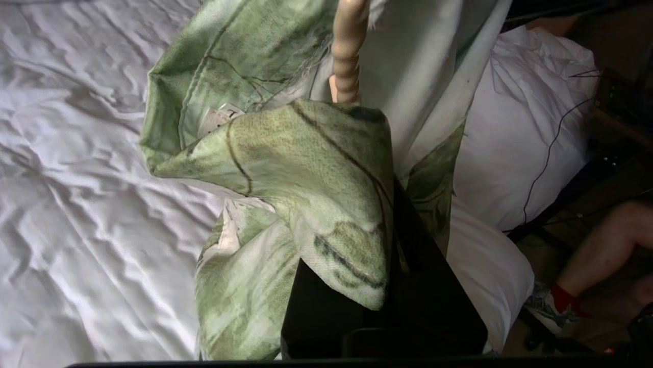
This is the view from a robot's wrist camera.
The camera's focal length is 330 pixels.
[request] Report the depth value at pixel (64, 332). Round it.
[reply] roughly 32 cm
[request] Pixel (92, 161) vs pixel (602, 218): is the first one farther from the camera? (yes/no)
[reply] no
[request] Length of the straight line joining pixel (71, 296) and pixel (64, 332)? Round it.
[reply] roughly 4 cm
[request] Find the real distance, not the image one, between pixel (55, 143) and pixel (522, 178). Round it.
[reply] roughly 116 cm
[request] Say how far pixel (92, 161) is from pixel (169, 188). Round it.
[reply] roughly 11 cm
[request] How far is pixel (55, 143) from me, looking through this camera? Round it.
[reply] roughly 45 cm
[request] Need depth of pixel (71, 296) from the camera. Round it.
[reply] roughly 34 cm
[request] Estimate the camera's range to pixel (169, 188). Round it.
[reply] roughly 46 cm
